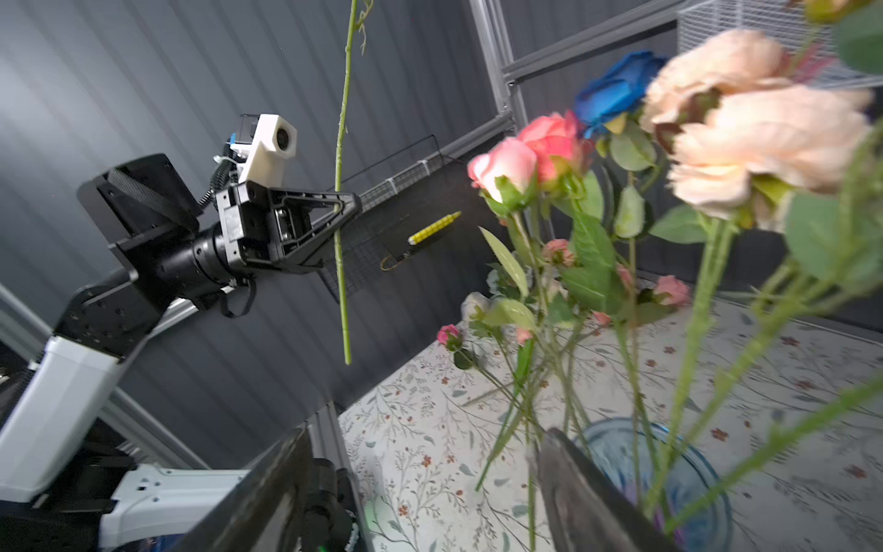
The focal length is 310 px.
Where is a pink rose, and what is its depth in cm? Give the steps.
Location: (510, 162)
Opposite edges: (479, 187), (534, 153)
Span in pixels = sqrt((534 - 479)^2 + (187 - 153)^2) = 65 px
True span: about 5.4 cm
Depth = focal length * true span / span in pixels = 310 * 5.4 / 65 = 25.8 cm
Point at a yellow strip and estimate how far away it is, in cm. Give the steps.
Location: (446, 219)
Opposite edges: (409, 243), (461, 212)
Span in pixels = sqrt((461 - 409)^2 + (243 - 212)^2) = 61 px
True span: about 12.4 cm
Depth = focal length * true span / span in pixels = 310 * 12.4 / 61 = 63.0 cm
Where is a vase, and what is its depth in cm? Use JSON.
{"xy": [706, 533], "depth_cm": 19.8}
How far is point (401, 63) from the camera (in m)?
0.659
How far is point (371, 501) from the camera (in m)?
0.530
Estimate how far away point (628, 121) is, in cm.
23.7
